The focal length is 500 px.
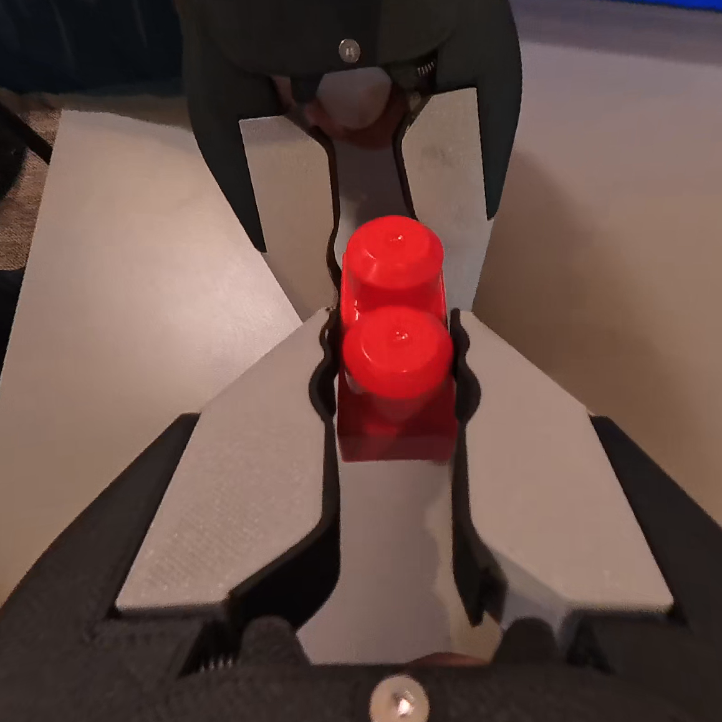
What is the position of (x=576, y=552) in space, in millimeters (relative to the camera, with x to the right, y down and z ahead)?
(30, 26, 67)

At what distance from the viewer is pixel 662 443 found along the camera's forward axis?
0.193 m

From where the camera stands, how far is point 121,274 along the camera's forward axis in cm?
26.8

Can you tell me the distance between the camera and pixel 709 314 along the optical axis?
20.3 cm

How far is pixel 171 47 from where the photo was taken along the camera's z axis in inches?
10.50

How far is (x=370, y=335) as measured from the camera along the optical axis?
11.8 cm

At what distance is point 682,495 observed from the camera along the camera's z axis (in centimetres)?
7.4

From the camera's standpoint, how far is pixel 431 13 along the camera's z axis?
0.442ft

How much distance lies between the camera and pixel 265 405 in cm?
9.7

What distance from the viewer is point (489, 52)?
0.142 m

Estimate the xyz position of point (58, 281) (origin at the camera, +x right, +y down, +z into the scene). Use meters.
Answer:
(-0.156, -0.041, 0.274)

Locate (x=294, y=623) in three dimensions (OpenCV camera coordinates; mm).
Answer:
(-9, 39, 75)
